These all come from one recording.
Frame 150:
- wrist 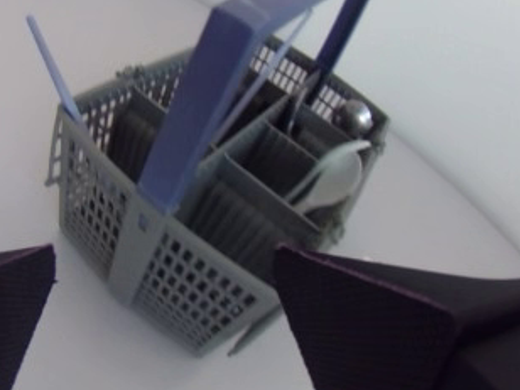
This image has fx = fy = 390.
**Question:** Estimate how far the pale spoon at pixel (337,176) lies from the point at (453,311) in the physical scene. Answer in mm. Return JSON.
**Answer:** {"result_mm": 188}

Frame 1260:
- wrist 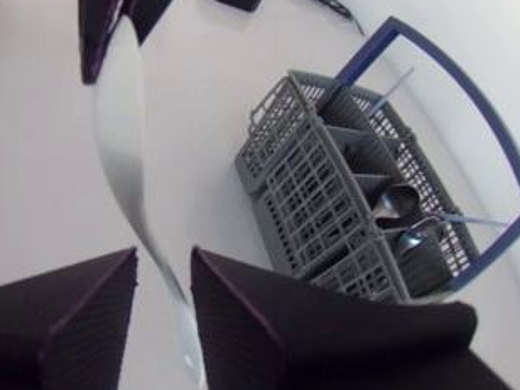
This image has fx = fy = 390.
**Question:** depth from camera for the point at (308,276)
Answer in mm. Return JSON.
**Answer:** {"result_mm": 304}

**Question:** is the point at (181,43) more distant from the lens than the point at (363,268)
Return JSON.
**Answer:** {"result": true}

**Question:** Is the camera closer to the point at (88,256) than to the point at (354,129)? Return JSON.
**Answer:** {"result": true}

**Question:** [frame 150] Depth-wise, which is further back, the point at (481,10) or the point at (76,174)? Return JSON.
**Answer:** {"result": "point at (481,10)"}

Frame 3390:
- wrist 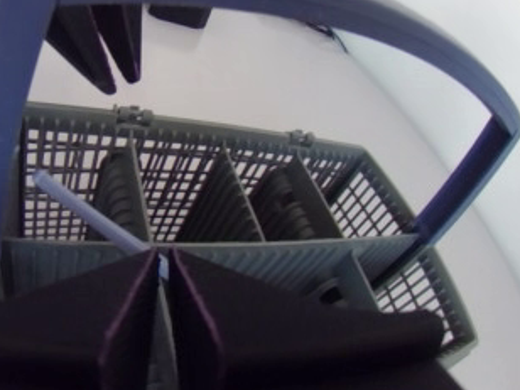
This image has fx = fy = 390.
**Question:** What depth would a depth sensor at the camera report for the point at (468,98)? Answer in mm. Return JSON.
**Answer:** {"result_mm": 632}

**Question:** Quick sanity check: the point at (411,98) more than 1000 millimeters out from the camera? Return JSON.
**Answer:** {"result": false}

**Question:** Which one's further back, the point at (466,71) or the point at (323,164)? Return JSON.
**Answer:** {"result": "point at (323,164)"}

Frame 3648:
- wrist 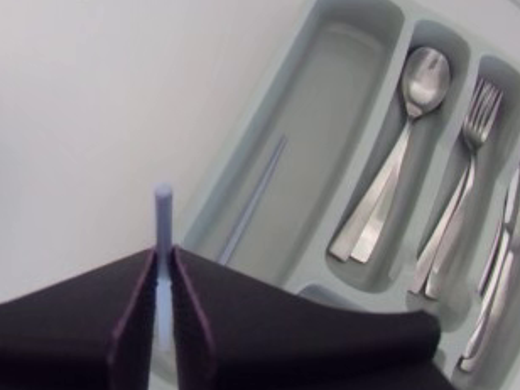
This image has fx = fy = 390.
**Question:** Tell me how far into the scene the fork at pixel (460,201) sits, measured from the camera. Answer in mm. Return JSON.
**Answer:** {"result_mm": 292}

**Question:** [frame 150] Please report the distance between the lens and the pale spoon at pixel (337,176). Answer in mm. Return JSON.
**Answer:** {"result_mm": 236}

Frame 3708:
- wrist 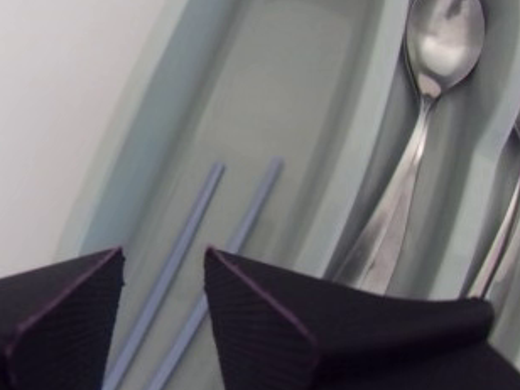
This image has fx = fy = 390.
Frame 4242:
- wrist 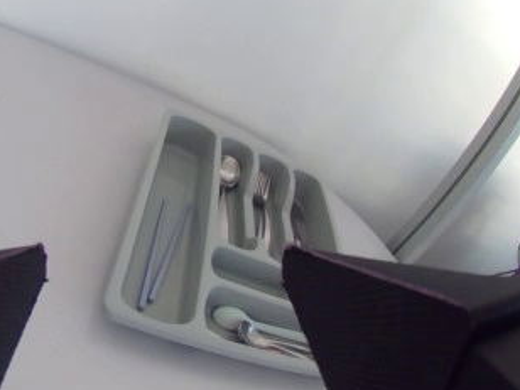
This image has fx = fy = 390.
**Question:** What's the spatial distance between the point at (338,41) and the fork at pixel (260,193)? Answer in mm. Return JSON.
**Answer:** {"result_mm": 367}

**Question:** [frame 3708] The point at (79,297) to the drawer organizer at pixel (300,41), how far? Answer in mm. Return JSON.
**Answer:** {"result_mm": 167}

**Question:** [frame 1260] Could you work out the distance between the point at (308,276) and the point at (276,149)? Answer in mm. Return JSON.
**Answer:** {"result_mm": 110}

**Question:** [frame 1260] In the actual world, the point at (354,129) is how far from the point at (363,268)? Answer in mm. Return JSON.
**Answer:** {"result_mm": 148}

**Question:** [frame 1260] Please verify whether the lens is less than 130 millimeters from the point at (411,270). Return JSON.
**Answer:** {"result": false}

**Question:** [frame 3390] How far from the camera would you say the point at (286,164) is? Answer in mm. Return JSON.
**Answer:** {"result_mm": 229}

